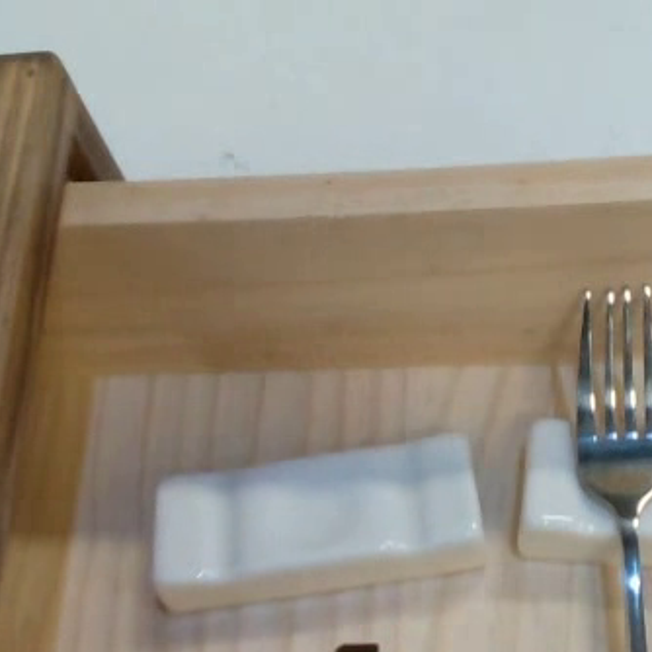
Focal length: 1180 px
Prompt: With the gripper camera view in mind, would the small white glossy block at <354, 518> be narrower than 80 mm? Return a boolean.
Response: True

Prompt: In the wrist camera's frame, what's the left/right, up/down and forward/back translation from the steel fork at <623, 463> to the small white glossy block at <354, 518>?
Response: Left: 83 mm / down: 17 mm / forward: 10 mm.

